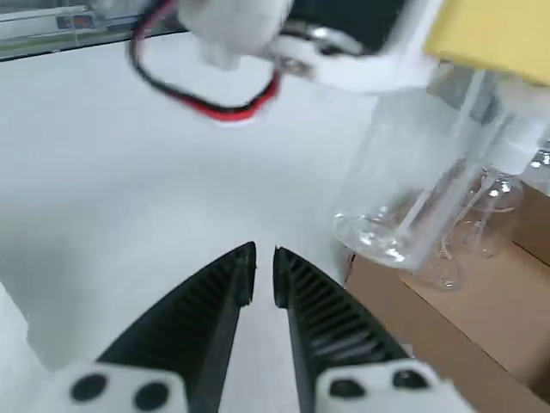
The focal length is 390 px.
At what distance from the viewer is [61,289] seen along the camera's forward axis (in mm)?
273

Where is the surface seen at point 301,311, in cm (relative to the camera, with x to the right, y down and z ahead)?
(0.5, 2.8, 10.4)

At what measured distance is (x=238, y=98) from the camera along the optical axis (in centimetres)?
50.8

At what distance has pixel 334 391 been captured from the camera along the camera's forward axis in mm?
77

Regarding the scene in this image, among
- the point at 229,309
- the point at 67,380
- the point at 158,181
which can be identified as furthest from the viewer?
the point at 158,181

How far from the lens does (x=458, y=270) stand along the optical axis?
33.2cm

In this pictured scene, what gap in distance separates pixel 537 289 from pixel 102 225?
0.37m

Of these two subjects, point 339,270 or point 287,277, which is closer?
point 287,277

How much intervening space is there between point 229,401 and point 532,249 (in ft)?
0.96

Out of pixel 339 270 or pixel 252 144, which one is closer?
pixel 339 270

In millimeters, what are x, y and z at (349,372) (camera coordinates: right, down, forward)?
(14, 34, 80)

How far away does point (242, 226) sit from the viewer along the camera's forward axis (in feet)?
1.10

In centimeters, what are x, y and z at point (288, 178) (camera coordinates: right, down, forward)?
(0.6, -2.9, 39.3)

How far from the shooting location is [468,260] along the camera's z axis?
0.34 meters

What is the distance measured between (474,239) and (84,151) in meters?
0.39

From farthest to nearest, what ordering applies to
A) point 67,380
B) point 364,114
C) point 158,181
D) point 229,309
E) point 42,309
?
point 364,114, point 158,181, point 42,309, point 229,309, point 67,380

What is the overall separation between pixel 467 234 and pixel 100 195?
1.092 ft

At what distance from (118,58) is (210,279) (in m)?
0.56

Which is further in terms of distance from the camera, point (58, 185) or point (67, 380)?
point (58, 185)

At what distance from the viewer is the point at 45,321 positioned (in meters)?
0.26

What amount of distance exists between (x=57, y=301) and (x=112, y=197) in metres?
0.11

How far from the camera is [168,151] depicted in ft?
1.34

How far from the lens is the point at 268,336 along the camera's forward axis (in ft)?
0.85
